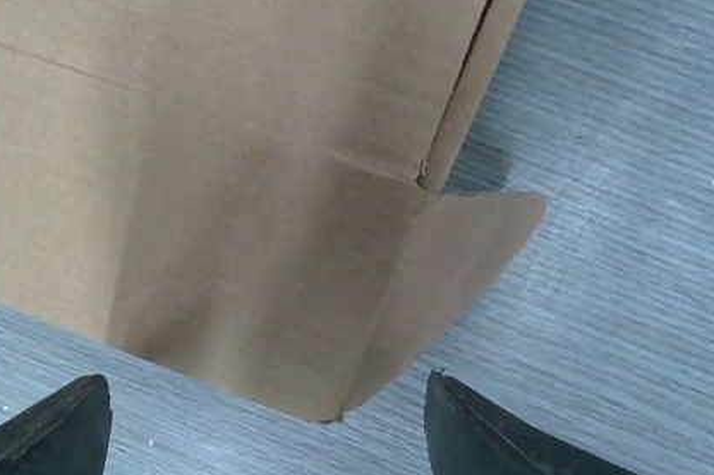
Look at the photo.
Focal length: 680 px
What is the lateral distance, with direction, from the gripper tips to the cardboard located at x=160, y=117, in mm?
17 millimetres left
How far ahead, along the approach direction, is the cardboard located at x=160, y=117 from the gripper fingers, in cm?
2.0 centimetres
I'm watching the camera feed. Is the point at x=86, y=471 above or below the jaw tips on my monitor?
below
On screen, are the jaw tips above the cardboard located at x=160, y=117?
no
